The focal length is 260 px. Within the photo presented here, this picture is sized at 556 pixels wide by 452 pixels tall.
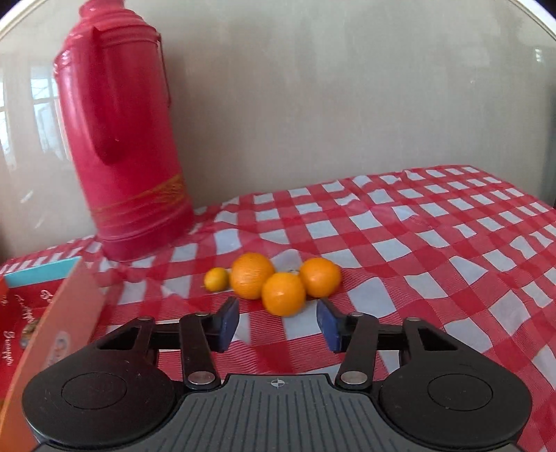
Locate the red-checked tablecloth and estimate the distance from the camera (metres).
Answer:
(417, 243), 0.241 metres

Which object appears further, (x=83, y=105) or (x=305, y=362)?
(x=83, y=105)

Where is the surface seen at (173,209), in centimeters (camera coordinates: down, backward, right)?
(-3.8, -30.4, -12.9)

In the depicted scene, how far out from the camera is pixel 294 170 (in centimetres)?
42.5

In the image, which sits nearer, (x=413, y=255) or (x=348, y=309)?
(x=348, y=309)

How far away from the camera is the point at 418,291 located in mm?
186

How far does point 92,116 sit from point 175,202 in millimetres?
151

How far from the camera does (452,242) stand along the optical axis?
0.23 meters

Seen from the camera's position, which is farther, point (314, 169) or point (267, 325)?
point (314, 169)

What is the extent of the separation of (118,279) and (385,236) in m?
0.30

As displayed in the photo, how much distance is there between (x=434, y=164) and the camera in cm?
45.3

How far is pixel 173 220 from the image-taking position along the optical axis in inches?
11.96

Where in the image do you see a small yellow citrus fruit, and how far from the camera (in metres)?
(216, 279), 0.218 metres

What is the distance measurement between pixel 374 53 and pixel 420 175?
0.770ft

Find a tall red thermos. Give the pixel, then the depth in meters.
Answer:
(122, 139), 0.224 meters

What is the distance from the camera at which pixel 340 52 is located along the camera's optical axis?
13.17 inches

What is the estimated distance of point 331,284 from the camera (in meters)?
0.19

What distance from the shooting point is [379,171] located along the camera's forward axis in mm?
445

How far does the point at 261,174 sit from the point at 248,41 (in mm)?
226

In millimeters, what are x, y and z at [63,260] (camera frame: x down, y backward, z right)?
(20, -196, -217)
